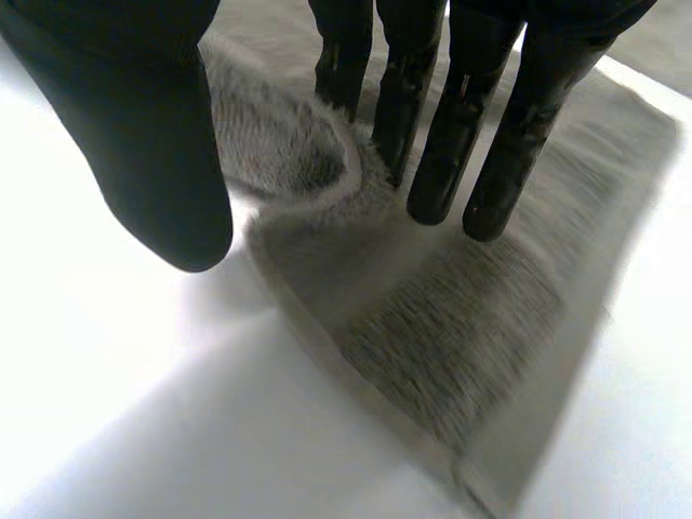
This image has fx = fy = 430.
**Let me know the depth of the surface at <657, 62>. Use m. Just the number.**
0.515

